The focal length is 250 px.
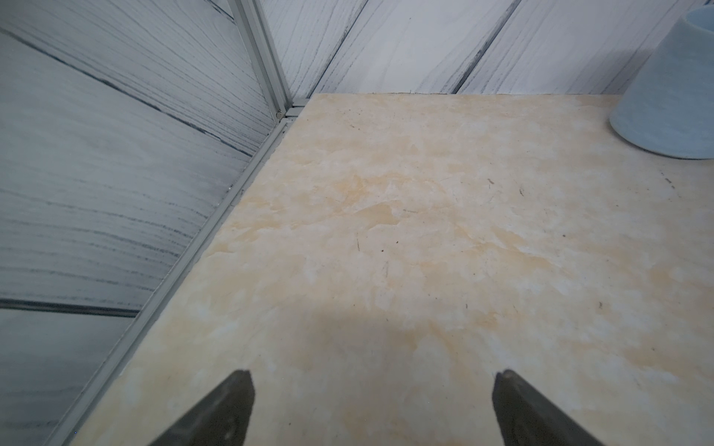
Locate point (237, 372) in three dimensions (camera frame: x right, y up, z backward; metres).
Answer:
(-0.045, -0.046, -0.087)

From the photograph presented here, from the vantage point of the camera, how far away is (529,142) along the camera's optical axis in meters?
0.272

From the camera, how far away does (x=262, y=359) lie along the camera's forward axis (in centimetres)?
16.8

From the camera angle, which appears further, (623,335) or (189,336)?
(189,336)

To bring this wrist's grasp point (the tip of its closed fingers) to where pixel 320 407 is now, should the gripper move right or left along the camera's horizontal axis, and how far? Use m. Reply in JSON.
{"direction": "left", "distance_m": 0.026}

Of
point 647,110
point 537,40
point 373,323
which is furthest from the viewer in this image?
point 537,40

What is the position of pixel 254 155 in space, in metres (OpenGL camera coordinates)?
(-0.152, 0.101, -0.346)

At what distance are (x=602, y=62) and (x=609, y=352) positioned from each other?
0.340m

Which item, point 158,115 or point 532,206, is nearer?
point 532,206

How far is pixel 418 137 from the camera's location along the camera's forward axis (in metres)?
0.297

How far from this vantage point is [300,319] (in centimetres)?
18.2

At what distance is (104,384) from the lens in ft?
0.635

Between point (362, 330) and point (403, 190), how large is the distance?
13.3 centimetres

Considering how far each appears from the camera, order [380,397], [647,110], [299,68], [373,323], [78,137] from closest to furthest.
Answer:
[380,397]
[373,323]
[78,137]
[647,110]
[299,68]

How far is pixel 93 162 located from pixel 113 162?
0.013 meters

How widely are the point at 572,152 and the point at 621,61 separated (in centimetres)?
16.0

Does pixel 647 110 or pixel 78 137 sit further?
pixel 647 110

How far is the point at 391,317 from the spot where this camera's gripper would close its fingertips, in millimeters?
83

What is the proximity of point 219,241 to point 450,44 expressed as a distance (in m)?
0.359

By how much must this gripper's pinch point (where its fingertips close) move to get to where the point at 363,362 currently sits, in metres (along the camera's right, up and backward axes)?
(0.000, -0.028, -0.066)

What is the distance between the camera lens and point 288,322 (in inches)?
7.14

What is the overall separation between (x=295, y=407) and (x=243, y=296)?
0.088 metres

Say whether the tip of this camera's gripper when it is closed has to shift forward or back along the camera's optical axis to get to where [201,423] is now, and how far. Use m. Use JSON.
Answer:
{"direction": "back", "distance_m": 0.029}

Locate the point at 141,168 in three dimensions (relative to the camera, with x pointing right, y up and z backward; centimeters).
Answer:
(-21.7, 5.9, -24.3)

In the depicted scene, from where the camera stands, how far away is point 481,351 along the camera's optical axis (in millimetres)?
158

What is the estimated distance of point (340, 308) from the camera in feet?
0.602

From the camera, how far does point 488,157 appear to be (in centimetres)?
26.5
